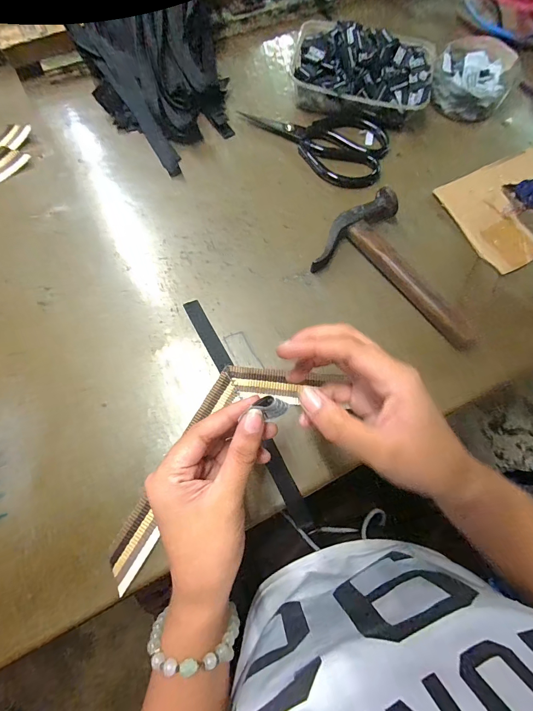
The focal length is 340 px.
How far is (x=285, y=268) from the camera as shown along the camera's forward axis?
1.230ft

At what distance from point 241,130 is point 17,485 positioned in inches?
18.03

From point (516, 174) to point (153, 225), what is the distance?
436 mm

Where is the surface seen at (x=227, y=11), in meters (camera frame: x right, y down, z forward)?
(-0.053, -0.471, 0.471)

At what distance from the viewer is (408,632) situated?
0.221 m

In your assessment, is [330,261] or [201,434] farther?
[330,261]

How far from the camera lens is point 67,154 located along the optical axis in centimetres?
41.4

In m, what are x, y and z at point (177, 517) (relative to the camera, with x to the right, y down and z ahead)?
(-0.052, 0.094, 0.200)

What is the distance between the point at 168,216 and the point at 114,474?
0.916ft

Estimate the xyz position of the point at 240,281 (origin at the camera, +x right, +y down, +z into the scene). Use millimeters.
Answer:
(-28, -80, 369)

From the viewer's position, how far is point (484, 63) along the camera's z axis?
450mm

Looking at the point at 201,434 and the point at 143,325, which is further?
the point at 143,325

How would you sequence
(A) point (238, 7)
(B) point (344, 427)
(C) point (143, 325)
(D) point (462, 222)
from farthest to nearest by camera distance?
(A) point (238, 7)
(D) point (462, 222)
(C) point (143, 325)
(B) point (344, 427)

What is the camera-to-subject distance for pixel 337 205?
0.400m

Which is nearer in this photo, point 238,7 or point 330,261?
point 330,261

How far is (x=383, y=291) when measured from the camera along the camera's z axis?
0.373 meters

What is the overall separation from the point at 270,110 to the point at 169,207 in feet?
0.631

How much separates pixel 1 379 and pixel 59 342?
0.061m

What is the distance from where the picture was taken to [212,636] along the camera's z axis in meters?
0.213

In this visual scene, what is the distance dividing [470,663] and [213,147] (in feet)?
1.693

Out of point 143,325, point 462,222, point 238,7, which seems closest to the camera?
point 143,325

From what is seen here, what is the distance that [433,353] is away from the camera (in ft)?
1.193

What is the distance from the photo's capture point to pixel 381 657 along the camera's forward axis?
0.700 ft
